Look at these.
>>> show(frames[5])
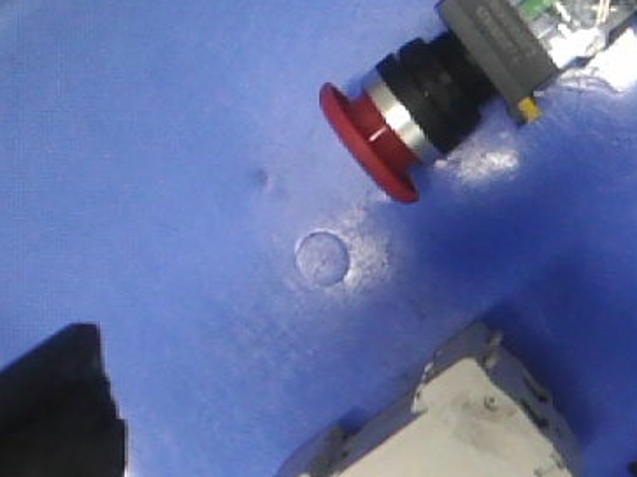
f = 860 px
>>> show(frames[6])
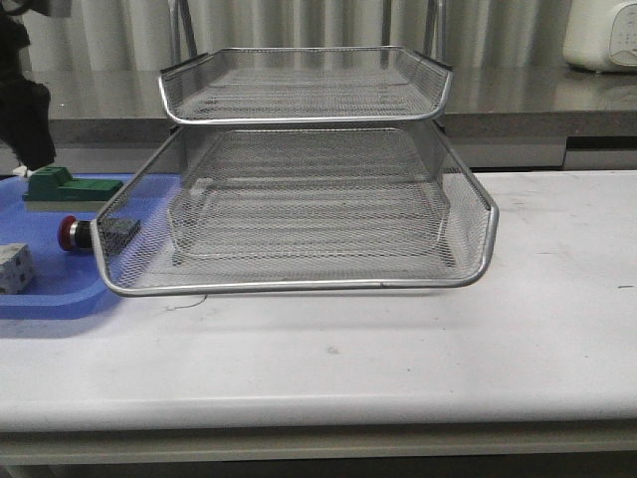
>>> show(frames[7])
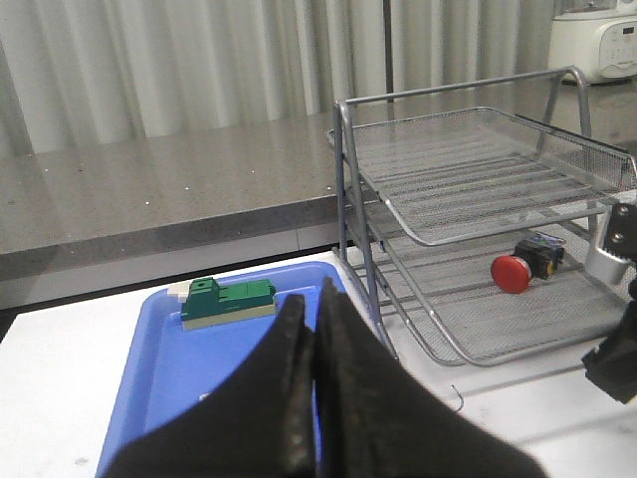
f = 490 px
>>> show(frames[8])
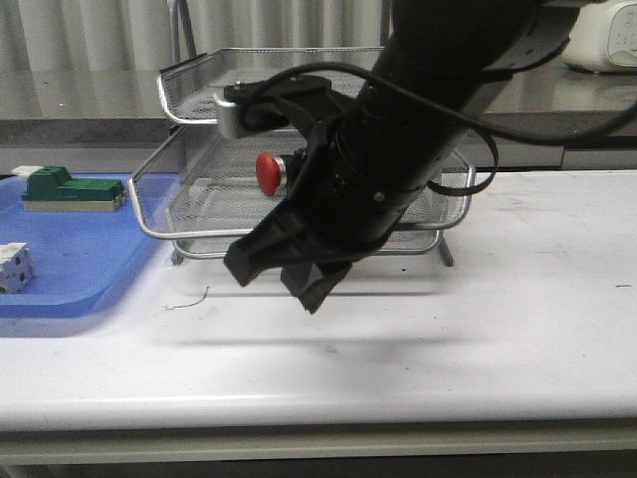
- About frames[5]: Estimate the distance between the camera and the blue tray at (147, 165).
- 26.1 cm
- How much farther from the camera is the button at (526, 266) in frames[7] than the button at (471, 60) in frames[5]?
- 36.0 cm
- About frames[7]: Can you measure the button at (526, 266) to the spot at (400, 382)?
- 53.6 cm
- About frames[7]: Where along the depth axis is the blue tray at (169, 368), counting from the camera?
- 55.7 cm
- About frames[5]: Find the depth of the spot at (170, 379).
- 26.6 cm
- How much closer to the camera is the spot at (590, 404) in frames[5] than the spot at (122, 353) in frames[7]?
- 36.2 cm
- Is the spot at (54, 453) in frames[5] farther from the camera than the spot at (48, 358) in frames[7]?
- no
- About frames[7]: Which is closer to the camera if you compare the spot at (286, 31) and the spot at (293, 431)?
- the spot at (293, 431)
